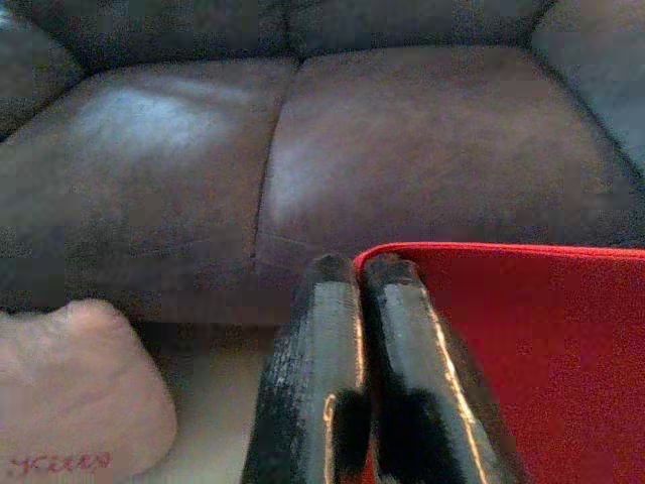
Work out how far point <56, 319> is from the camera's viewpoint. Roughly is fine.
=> 53 centimeters or so.
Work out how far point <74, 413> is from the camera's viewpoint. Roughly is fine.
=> 55 centimeters or so.
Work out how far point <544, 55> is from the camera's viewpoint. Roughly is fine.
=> 67 centimeters or so.
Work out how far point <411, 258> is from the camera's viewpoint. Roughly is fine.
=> 10 centimeters or so.
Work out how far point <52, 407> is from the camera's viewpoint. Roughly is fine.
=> 54 centimeters or so.
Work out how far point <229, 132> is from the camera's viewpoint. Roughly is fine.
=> 61 centimeters or so.
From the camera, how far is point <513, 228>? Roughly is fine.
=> That's 44 centimeters.
